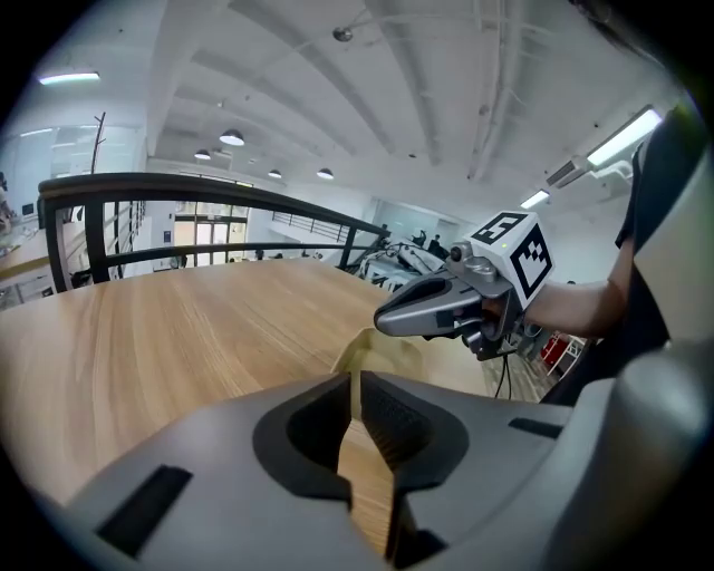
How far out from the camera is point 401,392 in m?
0.072

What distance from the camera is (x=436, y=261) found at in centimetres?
114.1

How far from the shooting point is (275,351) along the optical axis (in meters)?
0.250

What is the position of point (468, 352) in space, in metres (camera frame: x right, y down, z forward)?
(0.319, 0.181, 0.405)

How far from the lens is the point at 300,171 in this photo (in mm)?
5770

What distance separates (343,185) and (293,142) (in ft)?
7.451

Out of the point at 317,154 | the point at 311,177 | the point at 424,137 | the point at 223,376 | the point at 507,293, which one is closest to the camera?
the point at 507,293

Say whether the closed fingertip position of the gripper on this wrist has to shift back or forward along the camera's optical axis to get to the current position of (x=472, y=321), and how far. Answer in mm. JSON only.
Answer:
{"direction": "forward", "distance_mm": 38}

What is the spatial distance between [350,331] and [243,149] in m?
6.892

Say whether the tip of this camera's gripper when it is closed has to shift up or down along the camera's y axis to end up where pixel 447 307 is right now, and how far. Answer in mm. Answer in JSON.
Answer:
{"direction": "up", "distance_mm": 36}

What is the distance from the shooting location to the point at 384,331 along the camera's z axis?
168 millimetres

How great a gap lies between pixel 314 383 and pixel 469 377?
1.271 ft

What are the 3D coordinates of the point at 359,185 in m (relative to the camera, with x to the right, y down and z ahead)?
(0.194, -3.662, 5.434)

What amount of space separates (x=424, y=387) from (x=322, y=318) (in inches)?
12.79

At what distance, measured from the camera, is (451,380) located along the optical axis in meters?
0.292

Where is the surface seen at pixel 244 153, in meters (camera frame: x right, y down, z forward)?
(-3.659, -4.542, 4.138)

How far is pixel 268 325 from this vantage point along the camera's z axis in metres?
0.302

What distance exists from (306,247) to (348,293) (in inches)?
22.14

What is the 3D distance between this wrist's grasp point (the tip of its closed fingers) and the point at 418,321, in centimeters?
7.3

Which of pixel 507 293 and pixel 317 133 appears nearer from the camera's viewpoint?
pixel 507 293

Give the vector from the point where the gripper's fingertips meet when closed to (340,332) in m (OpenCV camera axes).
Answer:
(-0.037, 0.041, 0.240)

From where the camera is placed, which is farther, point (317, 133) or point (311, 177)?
point (311, 177)

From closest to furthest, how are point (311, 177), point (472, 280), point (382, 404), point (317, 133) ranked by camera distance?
point (382, 404) → point (472, 280) → point (317, 133) → point (311, 177)

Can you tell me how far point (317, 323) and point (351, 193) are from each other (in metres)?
6.418

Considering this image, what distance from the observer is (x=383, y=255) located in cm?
144.5

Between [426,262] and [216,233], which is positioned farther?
[216,233]

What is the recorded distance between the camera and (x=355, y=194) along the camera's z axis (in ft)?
18.616
